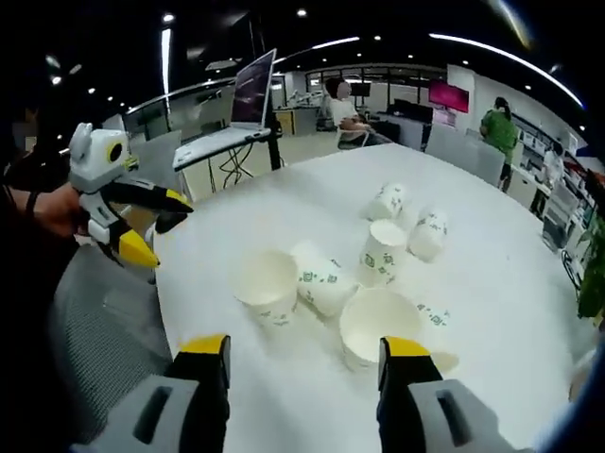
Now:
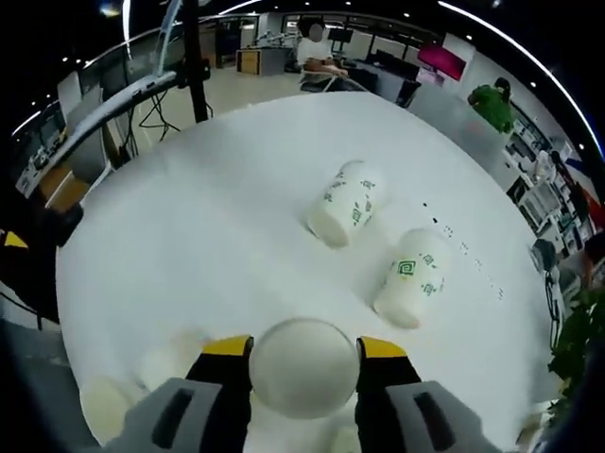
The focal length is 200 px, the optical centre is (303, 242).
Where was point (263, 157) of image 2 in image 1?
[332, 187]
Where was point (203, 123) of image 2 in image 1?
[280, 169]
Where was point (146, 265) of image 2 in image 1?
[261, 237]
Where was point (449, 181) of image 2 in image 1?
[463, 195]
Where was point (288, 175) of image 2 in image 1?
[351, 196]
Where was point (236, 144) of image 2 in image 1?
[312, 180]
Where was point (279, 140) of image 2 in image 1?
[340, 178]
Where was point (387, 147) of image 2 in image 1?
[413, 179]
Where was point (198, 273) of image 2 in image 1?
[302, 239]
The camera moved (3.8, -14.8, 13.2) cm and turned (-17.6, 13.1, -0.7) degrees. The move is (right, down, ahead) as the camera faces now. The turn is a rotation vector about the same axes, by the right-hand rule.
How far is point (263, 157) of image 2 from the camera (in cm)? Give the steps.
Match in image 1: (332, 187)
Lens distortion: too large to triangulate
Estimated depth ≈ 32.1 cm
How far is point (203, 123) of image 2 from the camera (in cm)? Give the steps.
Match in image 1: (280, 169)
Lens distortion: too large to triangulate
Estimated depth ≈ 38.7 cm
